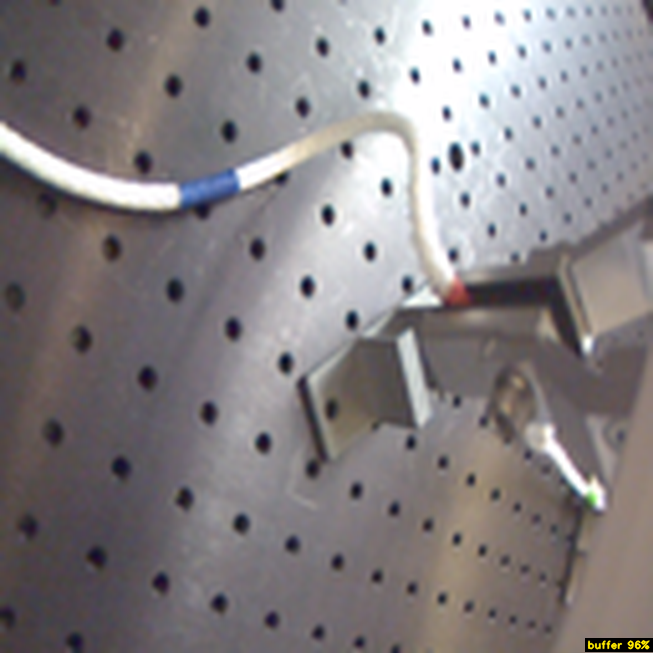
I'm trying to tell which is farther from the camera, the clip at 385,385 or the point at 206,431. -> the clip at 385,385
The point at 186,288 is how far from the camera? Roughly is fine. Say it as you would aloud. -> one hundred eighty-three millimetres
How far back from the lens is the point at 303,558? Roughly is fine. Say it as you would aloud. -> two hundred twelve millimetres
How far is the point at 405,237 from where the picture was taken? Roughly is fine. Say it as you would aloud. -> two hundred forty-four millimetres
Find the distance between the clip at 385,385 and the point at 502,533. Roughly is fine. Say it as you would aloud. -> one hundred thirty-one millimetres
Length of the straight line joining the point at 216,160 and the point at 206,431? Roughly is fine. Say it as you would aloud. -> seventy-three millimetres
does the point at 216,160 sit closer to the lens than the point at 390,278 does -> yes
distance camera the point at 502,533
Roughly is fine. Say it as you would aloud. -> two hundred ninety-four millimetres
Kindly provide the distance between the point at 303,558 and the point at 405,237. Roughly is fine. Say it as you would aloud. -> one hundred seventeen millimetres
